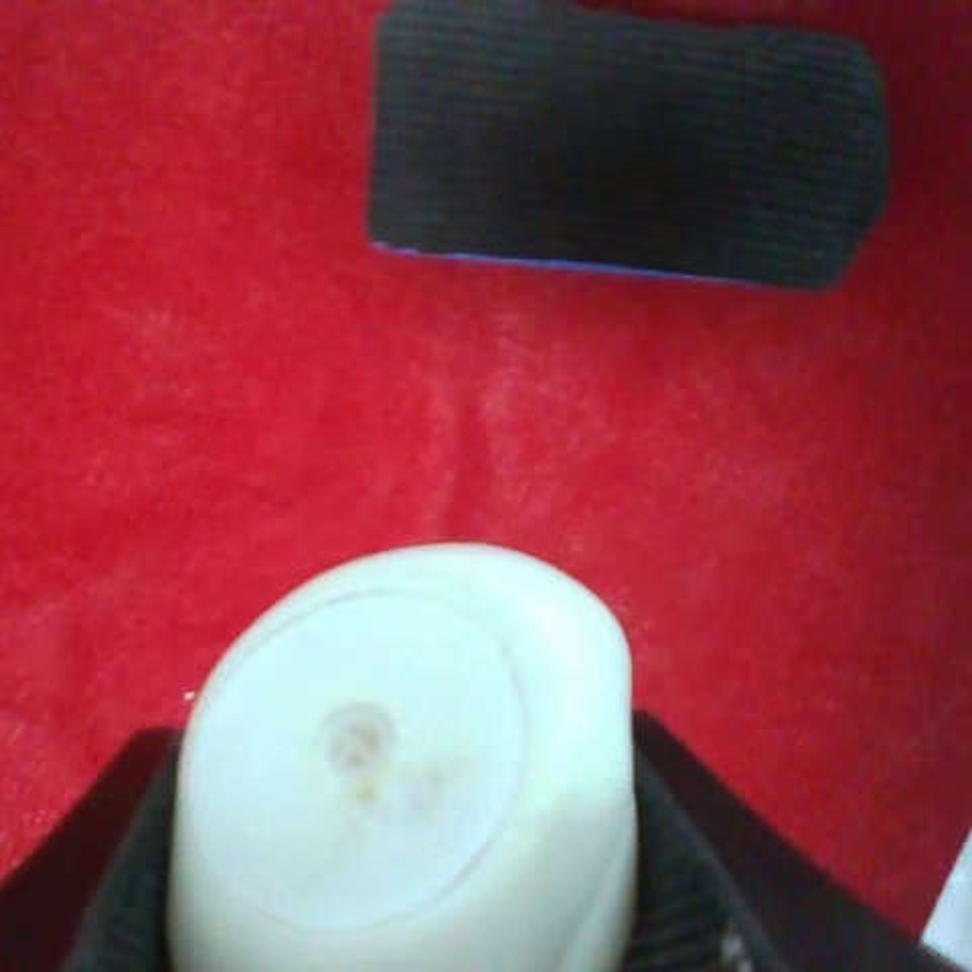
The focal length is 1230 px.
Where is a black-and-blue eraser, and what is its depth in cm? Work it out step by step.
Pixel: (632, 142)
Opposite edges: (374, 117), (888, 164)
Apparent size = √((888 - 374)² + (164 - 117)²) = 516 px
Real size ≈ 12.0 cm
Depth = focal length · real size / apparent size = 1230 · 12.0 / 516 = 28.6 cm
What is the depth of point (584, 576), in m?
0.309
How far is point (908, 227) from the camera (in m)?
0.303
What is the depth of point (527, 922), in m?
0.094
